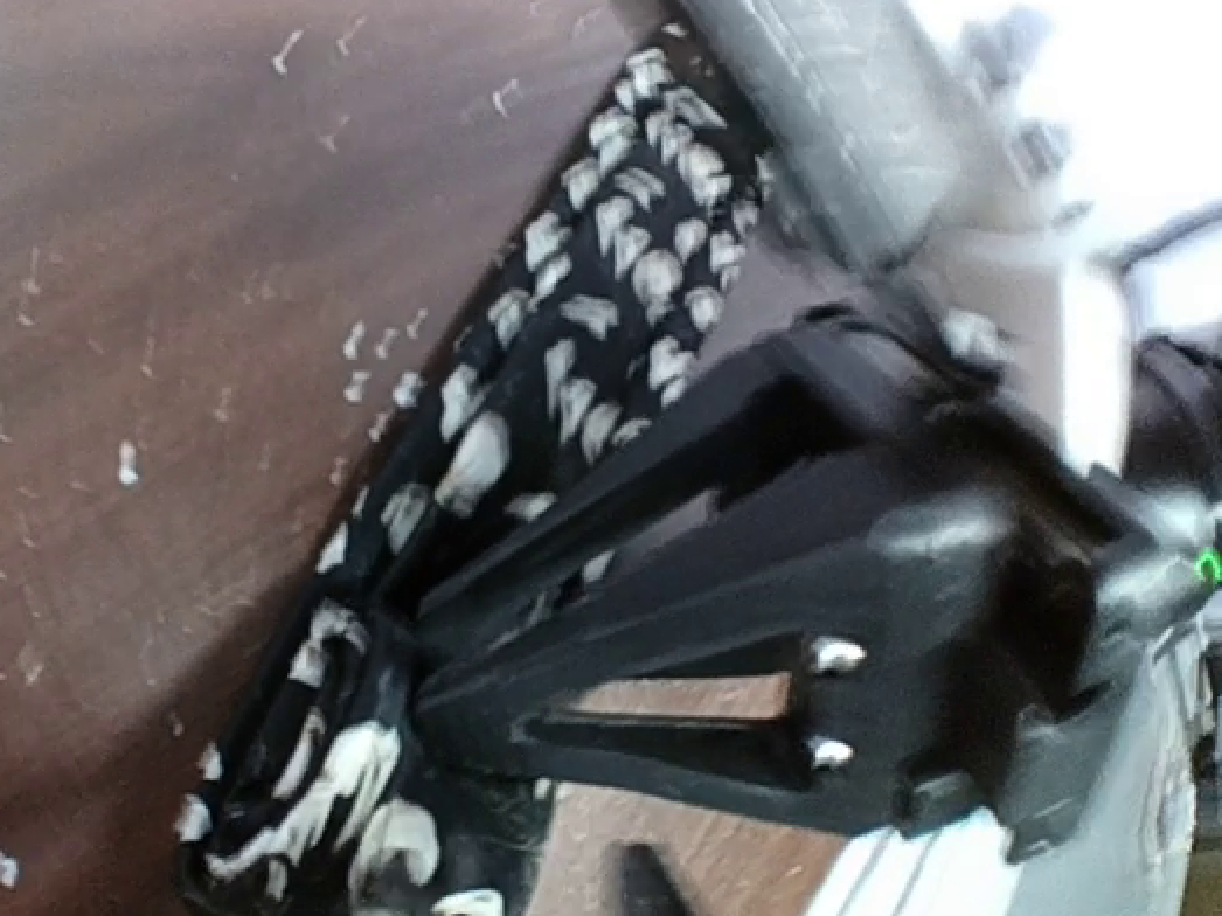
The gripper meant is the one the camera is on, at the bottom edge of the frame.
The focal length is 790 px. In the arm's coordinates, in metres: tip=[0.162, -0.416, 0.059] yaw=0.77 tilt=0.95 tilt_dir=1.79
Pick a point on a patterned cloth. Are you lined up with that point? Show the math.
Patterned cloth: at (323, 828)
Where the gripper would land if it went straight down: (354, 831)
Error right in the image: about -0.019 m
Error up in the image: about 0.005 m
Image right, in the arm's axes = (cos(yaw), sin(yaw)) = (cos(0.77), sin(0.77)) = (0.718, 0.696)
Image up, in the arm's axes = (-sin(yaw), cos(yaw)) = (-0.696, 0.718)
Move = error right * image right + error up * image up = -0.019 * (0.718, 0.696) + 0.005 * (-0.696, 0.718) = (-0.017, -0.010) m
Goal = tip + move = (0.162, -0.416) + (-0.017, -0.010) = (0.145, -0.426) m
Length of the move = sqrt((-0.017)^2 + (-0.010)^2) = 0.01972 m
Lined up (within 0.02 m)? 0.01972 < 0.02, so yes
